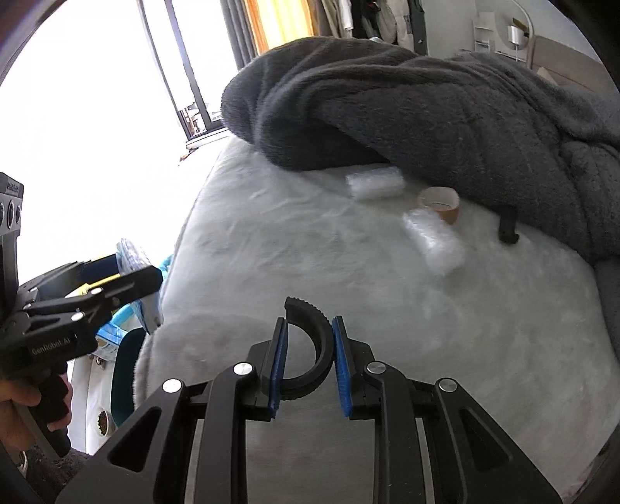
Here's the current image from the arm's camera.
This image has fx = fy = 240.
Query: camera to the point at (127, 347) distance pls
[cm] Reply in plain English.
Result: Maybe 36.1 cm.
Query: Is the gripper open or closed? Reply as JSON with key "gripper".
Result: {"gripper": "closed"}
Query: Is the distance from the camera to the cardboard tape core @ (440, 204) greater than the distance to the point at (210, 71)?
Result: no
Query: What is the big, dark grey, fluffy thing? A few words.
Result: a bunched-up blanket
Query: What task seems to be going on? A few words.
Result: picking up small items from a bed
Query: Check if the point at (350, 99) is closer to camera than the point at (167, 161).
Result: yes
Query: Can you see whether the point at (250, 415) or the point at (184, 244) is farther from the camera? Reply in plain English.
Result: That's the point at (184, 244).
